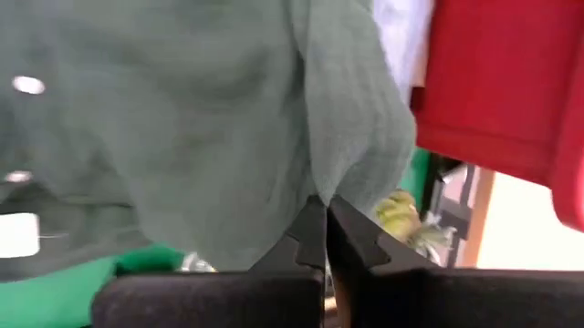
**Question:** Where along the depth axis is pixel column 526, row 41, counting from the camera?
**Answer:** Pixel column 526, row 41 sits 19.4 cm from the camera.

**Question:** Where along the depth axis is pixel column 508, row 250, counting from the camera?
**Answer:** Pixel column 508, row 250 sits 52.3 cm from the camera.

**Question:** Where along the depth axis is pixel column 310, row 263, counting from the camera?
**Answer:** Pixel column 310, row 263 sits 6.0 cm from the camera.

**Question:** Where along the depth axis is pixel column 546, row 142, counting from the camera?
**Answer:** Pixel column 546, row 142 sits 19.3 cm from the camera.

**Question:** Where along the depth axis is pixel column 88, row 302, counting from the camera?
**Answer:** Pixel column 88, row 302 sits 28.6 cm from the camera.

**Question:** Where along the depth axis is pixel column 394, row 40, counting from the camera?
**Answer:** Pixel column 394, row 40 sits 21.0 cm from the camera.

